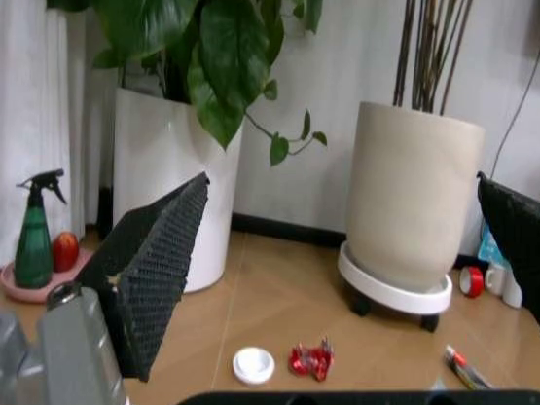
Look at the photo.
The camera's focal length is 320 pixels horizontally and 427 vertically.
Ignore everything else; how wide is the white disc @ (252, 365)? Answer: 9 cm.
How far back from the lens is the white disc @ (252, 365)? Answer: 70 cm.
